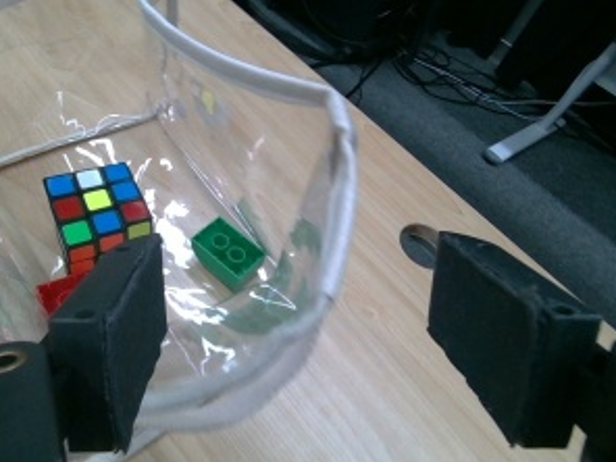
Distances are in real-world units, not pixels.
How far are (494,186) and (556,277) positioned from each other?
350mm

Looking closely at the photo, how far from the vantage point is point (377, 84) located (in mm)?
1750

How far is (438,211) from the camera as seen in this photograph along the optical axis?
0.45m

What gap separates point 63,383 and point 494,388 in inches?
2.74

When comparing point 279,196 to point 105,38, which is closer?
point 279,196

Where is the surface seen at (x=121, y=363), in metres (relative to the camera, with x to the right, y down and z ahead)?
(-0.029, 0.021, 0.068)

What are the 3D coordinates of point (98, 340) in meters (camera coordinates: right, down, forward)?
(-0.030, 0.016, 0.063)

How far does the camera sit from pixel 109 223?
0.877 ft

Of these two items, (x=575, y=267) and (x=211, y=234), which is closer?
(x=211, y=234)

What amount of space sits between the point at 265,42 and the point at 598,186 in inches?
64.32

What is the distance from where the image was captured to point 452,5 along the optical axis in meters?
2.00

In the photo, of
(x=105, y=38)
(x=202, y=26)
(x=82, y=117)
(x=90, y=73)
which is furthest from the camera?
(x=202, y=26)

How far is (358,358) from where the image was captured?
0.33 metres

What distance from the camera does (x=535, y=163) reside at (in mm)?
1722

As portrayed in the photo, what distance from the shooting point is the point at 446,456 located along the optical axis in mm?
310

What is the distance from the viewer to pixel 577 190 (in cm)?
169.4

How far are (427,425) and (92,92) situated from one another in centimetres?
39.9

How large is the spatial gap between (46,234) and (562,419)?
33.1 cm

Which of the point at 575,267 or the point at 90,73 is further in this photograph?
the point at 575,267

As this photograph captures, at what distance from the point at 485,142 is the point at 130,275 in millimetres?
1795

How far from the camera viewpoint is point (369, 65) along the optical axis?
1.77 metres

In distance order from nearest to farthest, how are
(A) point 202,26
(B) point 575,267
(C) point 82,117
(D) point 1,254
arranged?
(D) point 1,254, (C) point 82,117, (A) point 202,26, (B) point 575,267

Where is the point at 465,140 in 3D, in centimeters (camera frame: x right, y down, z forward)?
(55.5, -32.4, 168.6)
